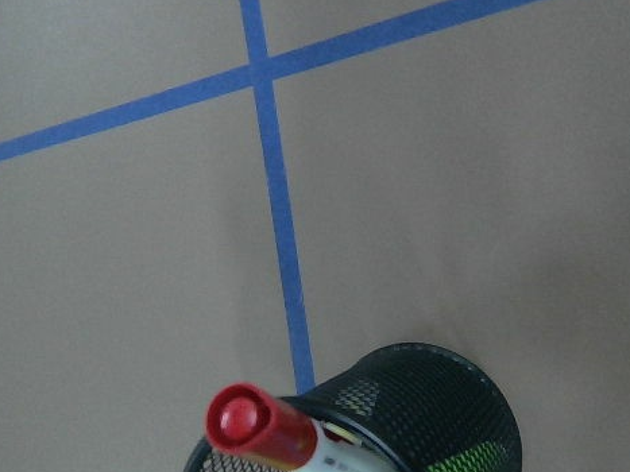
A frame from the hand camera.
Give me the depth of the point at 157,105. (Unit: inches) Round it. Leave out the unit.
12
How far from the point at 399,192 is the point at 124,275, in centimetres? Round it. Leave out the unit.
16
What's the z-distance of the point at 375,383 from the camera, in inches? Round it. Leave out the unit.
8
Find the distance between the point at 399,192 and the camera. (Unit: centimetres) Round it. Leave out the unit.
25
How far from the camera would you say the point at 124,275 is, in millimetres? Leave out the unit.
325
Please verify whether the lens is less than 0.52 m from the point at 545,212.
yes
